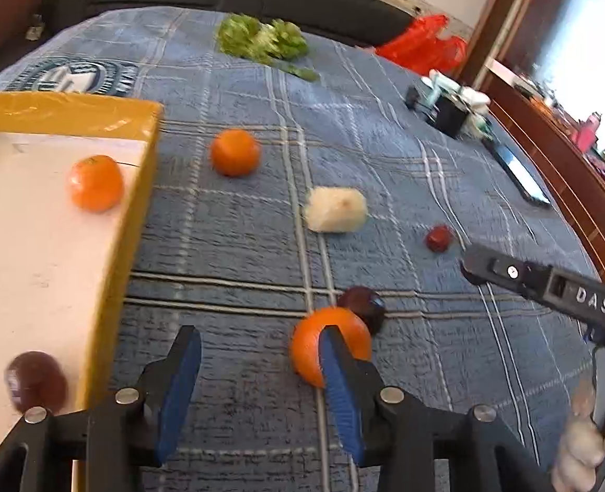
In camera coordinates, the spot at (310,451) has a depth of 4.8 in.
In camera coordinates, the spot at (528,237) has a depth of 11.4 in.
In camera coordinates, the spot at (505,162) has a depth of 16.9 in.
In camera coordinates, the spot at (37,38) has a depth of 30.6 in.
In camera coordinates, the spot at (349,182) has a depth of 10.0 in.
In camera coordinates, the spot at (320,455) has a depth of 4.9 in.
